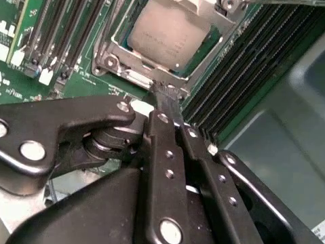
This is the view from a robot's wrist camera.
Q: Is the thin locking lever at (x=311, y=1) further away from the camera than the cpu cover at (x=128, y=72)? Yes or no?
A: no
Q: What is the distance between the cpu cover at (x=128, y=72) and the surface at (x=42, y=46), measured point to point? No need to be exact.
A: ~6cm
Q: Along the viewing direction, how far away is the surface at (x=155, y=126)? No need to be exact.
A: Close to 11cm.
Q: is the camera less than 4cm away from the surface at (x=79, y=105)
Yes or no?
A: no
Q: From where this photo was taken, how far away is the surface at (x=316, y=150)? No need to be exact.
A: Looks like 16cm.
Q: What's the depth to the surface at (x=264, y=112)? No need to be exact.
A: The surface at (x=264, y=112) sits about 21cm away.
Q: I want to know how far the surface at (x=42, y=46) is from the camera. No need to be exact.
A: Roughly 17cm.
